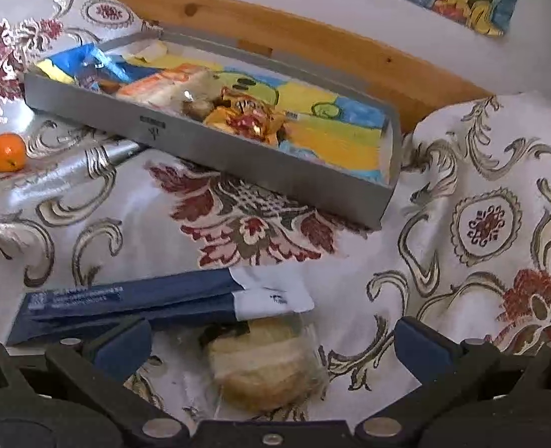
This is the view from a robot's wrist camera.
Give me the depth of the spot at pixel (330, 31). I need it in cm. approximately 44.1 cm
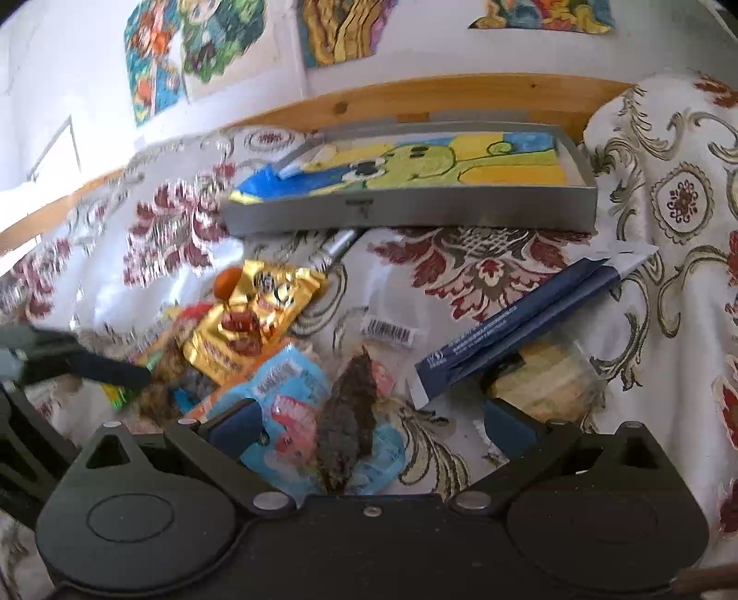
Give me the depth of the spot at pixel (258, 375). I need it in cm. approximately 17.5 cm
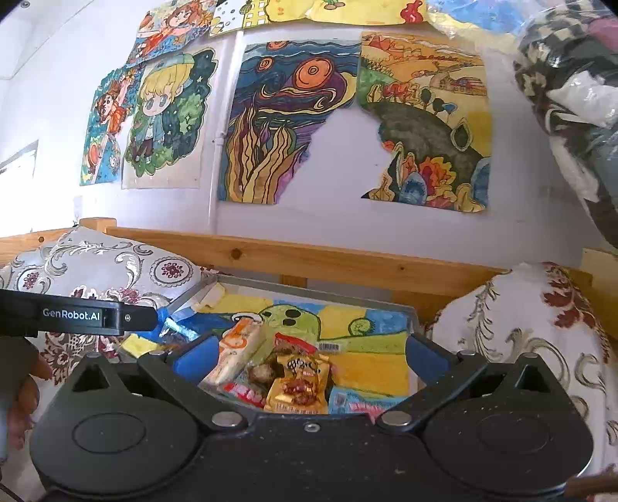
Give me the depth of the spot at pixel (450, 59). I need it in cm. approximately 41.7 cm
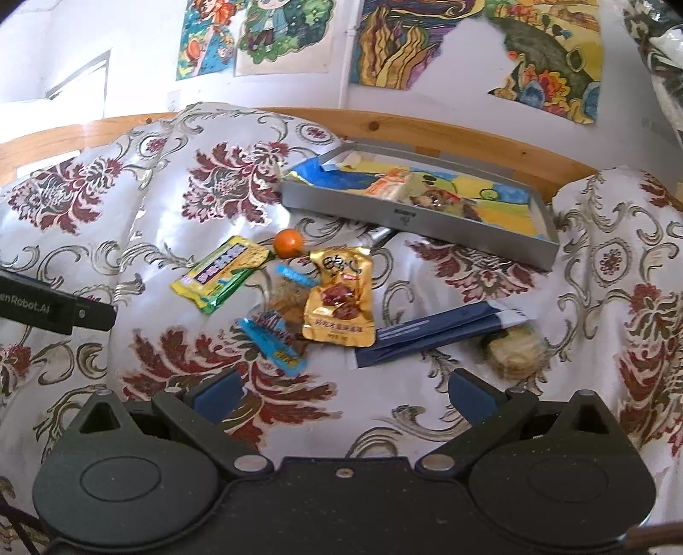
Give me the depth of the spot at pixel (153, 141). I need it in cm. approximately 41.9 cm
